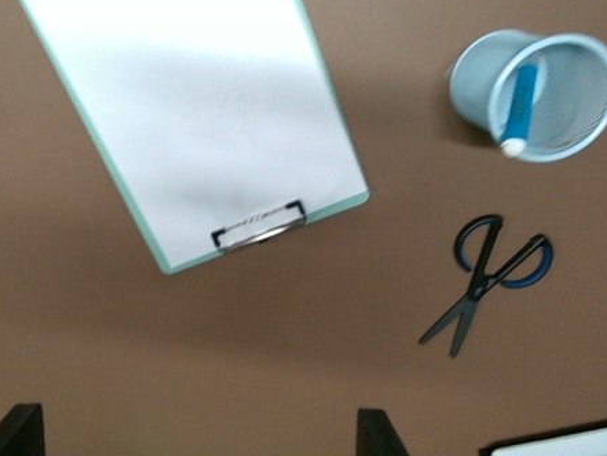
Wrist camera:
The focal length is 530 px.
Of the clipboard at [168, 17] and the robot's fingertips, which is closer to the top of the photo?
The clipboard at [168, 17] is closer to the top edge than the robot's fingertips.
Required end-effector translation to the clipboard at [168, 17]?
Using the gripper's own axes, the move from the fingertips to the clipboard at [168, 17] is 48 mm to the left, 205 mm up and 320 mm forward.
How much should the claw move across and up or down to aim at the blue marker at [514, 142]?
In the plane at right angles to the fingers, the tool must move to align with the blue marker at [514, 142] by 205 mm to the right and 94 mm up.
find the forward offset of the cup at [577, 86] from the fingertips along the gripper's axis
The gripper's remaining advance to be level with the cup at [577, 86] is 263 mm.
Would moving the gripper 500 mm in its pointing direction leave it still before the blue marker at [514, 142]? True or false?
False
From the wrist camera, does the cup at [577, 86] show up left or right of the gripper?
To grasp the cup at [577, 86], the jaws have to slide right.
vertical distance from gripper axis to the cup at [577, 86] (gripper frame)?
Seen from the wrist camera, the cup at [577, 86] sits off the gripper axis vertically, at 140 mm up.
